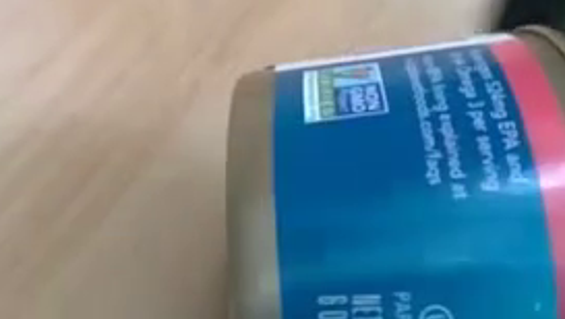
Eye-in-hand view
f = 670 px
What distance is point (x=481, y=191) from the camera at in cm? Tell me briefly.
Answer: Approximately 6.8 cm.
I need the actual distance from point (x=462, y=69) to point (x=141, y=133), not the on-screen one. Report lengths in cm. Tell me briefly.
Answer: ~6.3 cm
Is point (x=462, y=69) at a shallower depth than point (x=3, y=172)? (yes/no)
Answer: Yes.
Who's farther from the camera here, point (x=77, y=317) or point (x=537, y=38)? Tell me briefly.
Answer: Point (x=77, y=317) is further.
What's the distance to point (x=141, y=133) from the camera position in cm? Tell me briefly.
Answer: That's 12.3 cm.
